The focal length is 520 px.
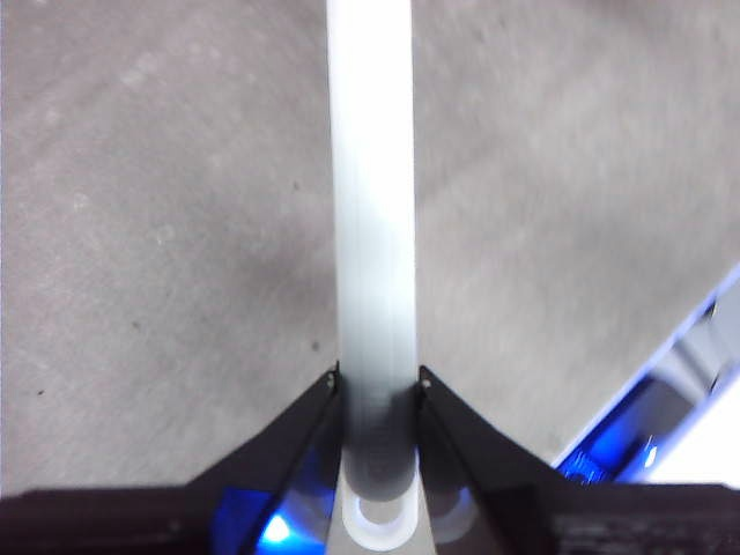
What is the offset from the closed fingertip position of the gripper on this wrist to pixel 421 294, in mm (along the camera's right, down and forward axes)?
(29, -16, 222)

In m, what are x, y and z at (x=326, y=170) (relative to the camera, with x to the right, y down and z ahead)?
(-0.039, -0.080, 0.390)

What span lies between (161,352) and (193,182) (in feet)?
0.421

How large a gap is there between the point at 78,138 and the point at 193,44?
120 millimetres

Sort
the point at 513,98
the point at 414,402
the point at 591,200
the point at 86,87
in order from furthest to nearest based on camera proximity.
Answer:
the point at 86,87
the point at 513,98
the point at 591,200
the point at 414,402

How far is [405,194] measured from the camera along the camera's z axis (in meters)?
0.111

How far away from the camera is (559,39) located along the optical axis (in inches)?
16.45

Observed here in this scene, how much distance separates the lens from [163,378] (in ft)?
1.138

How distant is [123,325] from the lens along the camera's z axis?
1.183 ft

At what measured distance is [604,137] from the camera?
386mm

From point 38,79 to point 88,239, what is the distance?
0.164m

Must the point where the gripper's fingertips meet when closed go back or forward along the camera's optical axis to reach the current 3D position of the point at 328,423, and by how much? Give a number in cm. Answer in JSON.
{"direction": "back", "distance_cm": 2.5}

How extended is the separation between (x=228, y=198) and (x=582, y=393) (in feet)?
0.909

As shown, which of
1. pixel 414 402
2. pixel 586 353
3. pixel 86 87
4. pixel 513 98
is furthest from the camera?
pixel 86 87

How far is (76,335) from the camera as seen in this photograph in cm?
36.0

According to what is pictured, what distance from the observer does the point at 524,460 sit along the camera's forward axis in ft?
0.280

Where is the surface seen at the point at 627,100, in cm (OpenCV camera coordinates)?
(18.6, -13.4, 39.6)

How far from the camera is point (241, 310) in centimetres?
35.8

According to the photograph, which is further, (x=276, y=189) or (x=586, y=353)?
(x=276, y=189)

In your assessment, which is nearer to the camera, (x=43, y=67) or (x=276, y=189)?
(x=276, y=189)

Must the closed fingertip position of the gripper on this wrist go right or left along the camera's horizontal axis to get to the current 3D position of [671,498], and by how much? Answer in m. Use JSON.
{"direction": "right", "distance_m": 0.031}

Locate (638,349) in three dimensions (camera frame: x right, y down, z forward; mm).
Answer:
(165, 45, 334)

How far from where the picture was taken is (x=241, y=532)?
0.209 ft

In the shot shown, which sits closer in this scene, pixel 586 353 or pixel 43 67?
pixel 586 353

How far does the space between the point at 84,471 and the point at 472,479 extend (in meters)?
0.331

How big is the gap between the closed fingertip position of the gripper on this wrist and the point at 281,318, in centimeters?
23.2

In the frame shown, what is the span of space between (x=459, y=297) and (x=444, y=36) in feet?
0.726
